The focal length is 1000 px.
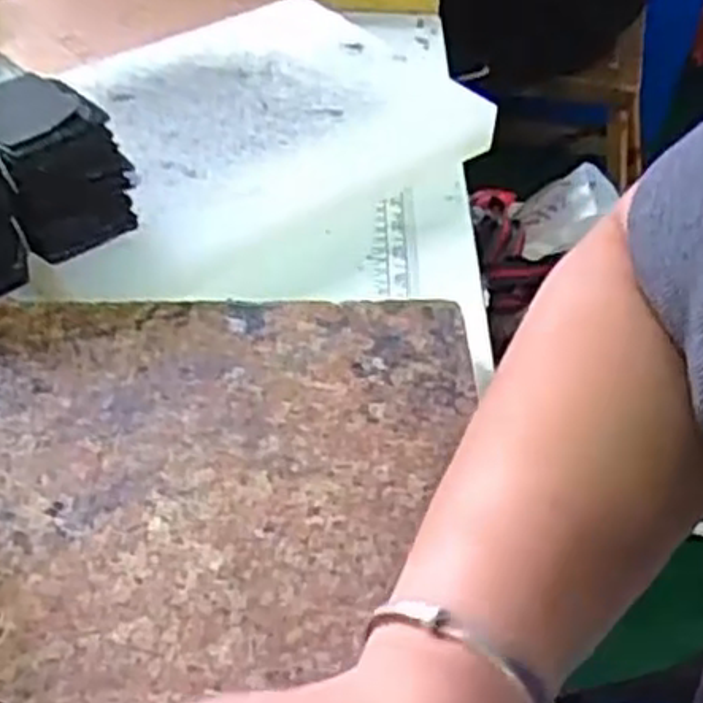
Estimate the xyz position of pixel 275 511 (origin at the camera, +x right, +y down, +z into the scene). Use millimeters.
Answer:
(-30, 65, 400)

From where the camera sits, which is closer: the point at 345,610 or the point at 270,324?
the point at 345,610

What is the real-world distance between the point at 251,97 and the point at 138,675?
0.388m

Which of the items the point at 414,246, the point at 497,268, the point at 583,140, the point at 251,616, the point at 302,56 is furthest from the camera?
the point at 583,140

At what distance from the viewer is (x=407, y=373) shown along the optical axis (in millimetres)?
459

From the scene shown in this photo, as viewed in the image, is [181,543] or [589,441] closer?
[589,441]

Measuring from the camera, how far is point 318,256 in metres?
0.569

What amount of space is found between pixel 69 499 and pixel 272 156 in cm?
26.2

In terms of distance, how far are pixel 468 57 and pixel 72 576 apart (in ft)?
3.445

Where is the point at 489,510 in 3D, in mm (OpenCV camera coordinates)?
(41, 47, 290)

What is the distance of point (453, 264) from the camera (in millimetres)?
591

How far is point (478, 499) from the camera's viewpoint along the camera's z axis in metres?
0.299

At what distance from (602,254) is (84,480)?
0.728ft

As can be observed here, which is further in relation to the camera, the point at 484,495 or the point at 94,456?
the point at 94,456

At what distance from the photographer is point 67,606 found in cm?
36.4

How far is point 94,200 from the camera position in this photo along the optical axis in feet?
1.625

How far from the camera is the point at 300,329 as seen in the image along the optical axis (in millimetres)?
478

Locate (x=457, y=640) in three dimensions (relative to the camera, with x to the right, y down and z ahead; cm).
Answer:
(2.8, 7.6, 25.7)

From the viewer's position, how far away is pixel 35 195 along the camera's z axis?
1.595ft

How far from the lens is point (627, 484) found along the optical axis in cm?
28.9

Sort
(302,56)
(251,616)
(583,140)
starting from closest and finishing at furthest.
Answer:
1. (251,616)
2. (302,56)
3. (583,140)

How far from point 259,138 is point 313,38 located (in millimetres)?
123

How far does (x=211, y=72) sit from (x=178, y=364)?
10.31 inches
